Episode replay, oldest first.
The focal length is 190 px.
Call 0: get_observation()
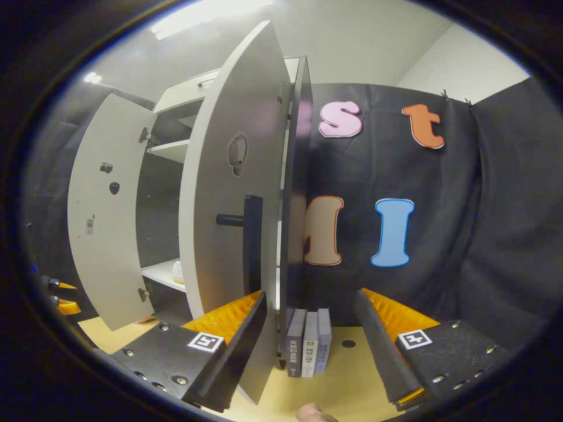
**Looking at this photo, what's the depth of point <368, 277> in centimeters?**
Point <368, 277> sits 67.6 cm from the camera.

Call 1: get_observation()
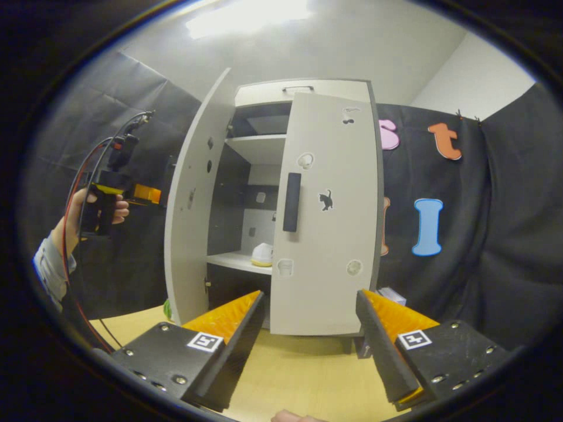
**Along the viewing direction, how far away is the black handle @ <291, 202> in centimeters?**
Seen from the camera, the black handle @ <291, 202> lies at a depth of 43.0 cm.

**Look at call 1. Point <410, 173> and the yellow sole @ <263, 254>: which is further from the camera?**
Given point <410, 173> and the yellow sole @ <263, 254>, the farther one from the lens is point <410, 173>.

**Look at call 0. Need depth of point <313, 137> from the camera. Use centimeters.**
Relative to the camera, point <313, 137> sits at a depth of 74.9 cm.

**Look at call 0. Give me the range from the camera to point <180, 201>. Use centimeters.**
In camera coordinates, point <180, 201> has a depth of 12.1 cm.

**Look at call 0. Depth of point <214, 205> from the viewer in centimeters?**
The distance from the camera to point <214, 205> comes out to 14.5 cm.

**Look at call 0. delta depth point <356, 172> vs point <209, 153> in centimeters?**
The depth gap between point <209, 153> and the farther point <356, 172> is 55.8 cm.

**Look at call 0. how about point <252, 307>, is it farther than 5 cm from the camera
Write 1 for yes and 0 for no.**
1

